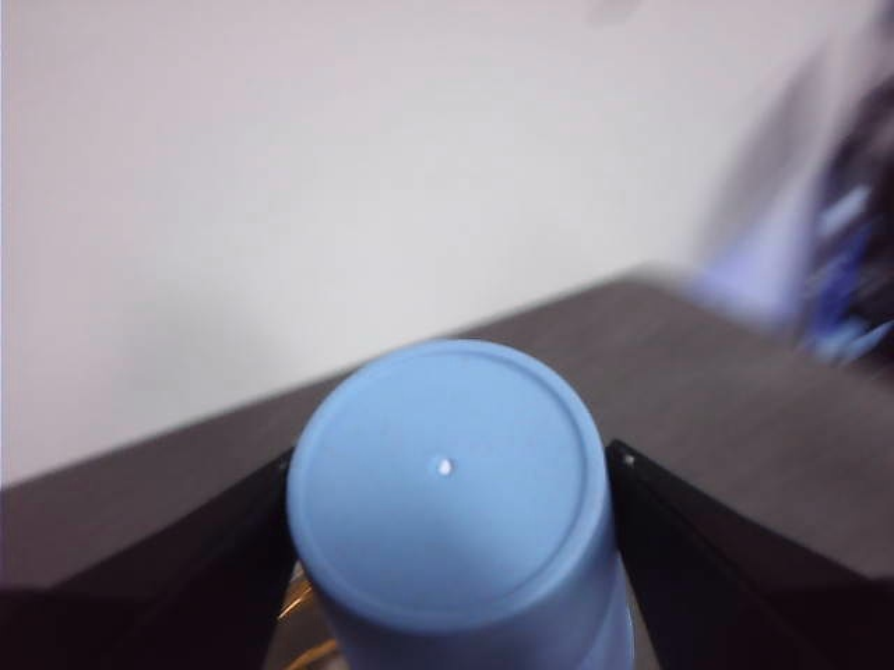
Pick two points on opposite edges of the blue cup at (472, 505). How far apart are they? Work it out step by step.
Real size: about 5.1 cm
Endpoints: (288, 505), (611, 505)
Size in pixels = 611 - 288 = 323 px
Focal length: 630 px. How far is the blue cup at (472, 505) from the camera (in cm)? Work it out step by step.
Depth = focal length * real size / size in pixels = 630 * 5.1 / 323 = 9.9 cm
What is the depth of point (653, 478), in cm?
11.4
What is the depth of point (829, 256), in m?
1.377
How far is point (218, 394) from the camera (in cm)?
83.0
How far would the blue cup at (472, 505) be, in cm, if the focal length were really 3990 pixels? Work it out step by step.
Depth = focal length * real size / size in pixels = 3990 * 5.1 / 323 = 63.0 cm
